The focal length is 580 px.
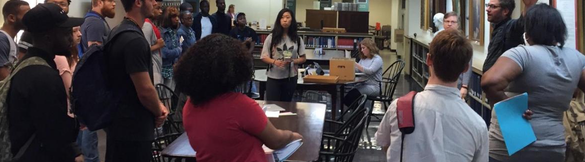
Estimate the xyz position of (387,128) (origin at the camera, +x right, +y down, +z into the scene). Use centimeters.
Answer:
(34, 17, 205)

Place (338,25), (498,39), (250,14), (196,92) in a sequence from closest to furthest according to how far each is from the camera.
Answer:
1. (196,92)
2. (498,39)
3. (338,25)
4. (250,14)

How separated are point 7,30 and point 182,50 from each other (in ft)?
9.18

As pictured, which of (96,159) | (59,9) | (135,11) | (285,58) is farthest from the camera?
(285,58)

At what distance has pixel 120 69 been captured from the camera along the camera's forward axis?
2695 mm

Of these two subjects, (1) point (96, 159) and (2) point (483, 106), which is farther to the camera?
(2) point (483, 106)

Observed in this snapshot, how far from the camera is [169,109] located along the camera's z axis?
4.63 m

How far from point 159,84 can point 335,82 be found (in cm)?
228

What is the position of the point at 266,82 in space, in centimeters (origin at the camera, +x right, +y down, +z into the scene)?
(-27, 2, 596)

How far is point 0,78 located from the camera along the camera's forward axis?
3.52m

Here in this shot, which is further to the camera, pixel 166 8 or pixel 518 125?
pixel 166 8

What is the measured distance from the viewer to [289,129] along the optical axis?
352 cm

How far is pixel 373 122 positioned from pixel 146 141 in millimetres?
5055

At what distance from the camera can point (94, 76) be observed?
2.66 m

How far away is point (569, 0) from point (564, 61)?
8.79ft

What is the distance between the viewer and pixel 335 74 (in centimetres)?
642

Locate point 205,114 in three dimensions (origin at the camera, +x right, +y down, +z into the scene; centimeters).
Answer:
(-29, 11, 191)

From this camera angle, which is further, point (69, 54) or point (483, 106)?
point (483, 106)

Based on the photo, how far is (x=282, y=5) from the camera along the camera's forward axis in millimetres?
16573

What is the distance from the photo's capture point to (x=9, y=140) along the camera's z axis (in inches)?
83.4

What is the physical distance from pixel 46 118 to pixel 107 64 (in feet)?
2.21

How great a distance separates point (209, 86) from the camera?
1.89 meters

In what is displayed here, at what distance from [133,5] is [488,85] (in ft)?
5.77
